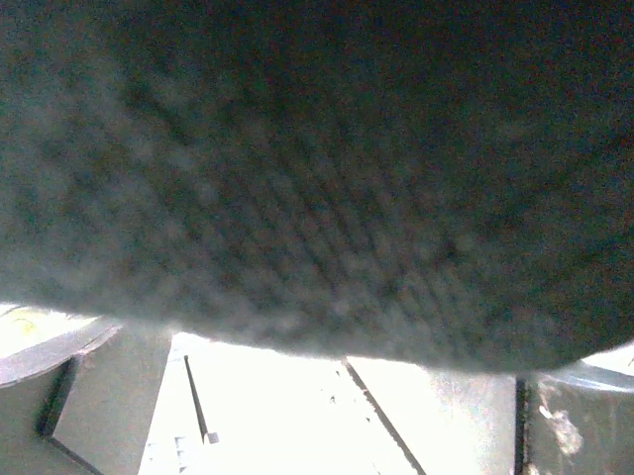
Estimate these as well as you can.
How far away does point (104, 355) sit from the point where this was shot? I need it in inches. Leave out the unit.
3.6
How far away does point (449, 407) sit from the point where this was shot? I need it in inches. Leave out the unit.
4.4
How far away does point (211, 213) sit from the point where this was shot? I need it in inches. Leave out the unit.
2.2
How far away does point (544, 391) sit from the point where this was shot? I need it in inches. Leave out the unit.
2.7
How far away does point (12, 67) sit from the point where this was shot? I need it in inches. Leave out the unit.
1.7
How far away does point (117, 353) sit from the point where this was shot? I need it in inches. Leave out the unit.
3.9
